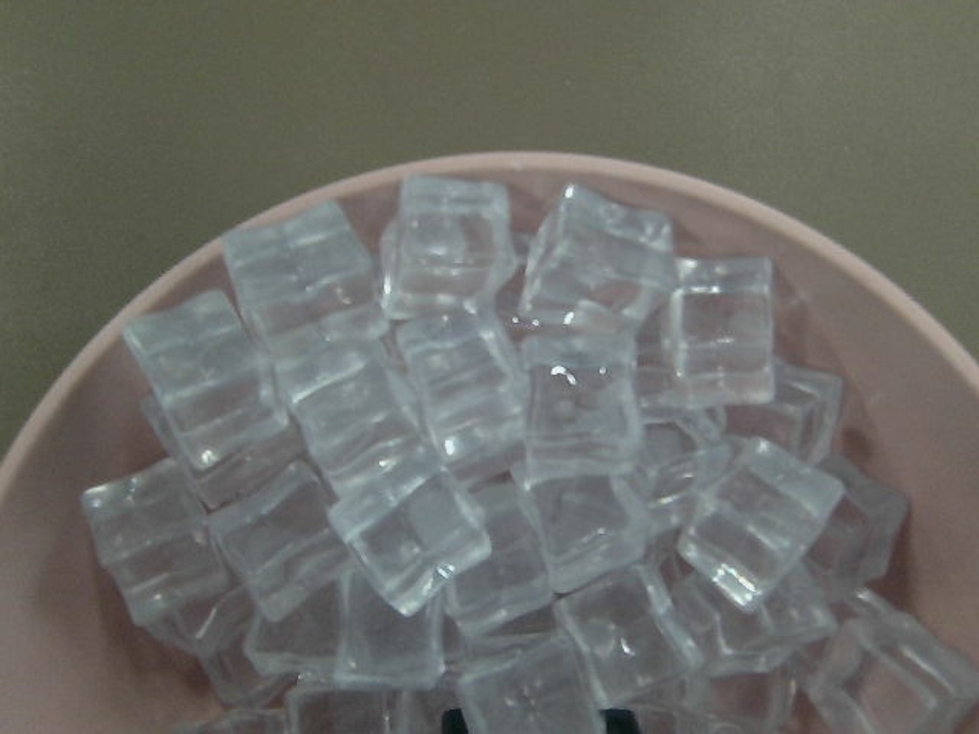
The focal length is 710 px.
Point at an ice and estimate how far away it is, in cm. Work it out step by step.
Position in the image: (205, 370)
Edge pixels: (176, 307), (242, 447)
Size in the image = √((242 - 176)² + (447 - 307)²) = 155 px
Physical size ≈ 3.1 cm
Distance from the camera = focal length × physical size / size in the image = 710 × 3.1 / 155 = 14.2 cm
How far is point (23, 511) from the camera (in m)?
0.138
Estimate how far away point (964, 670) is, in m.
0.144
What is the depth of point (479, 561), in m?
0.146
